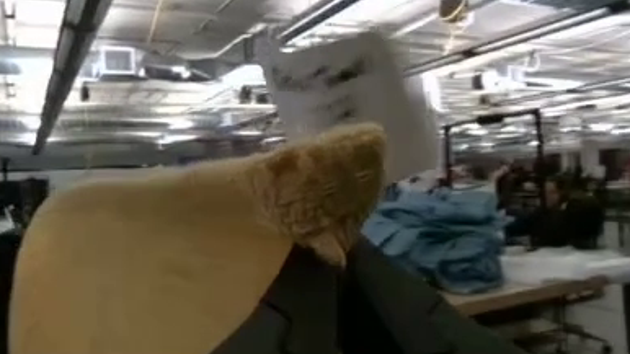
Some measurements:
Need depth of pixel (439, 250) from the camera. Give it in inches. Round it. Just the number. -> 74
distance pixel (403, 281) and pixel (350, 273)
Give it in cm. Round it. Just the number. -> 1
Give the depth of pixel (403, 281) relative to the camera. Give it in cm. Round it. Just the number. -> 8
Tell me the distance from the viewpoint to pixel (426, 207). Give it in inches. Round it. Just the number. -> 77
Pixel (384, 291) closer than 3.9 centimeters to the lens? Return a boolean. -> false
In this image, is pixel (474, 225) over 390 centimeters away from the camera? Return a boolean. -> false
